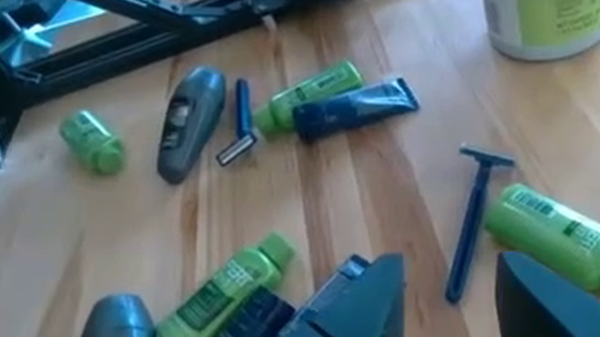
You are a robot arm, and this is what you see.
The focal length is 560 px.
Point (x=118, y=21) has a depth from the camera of 743 millimeters.
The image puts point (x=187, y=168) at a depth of 493 millimeters.
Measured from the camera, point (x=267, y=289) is 352 millimeters away.
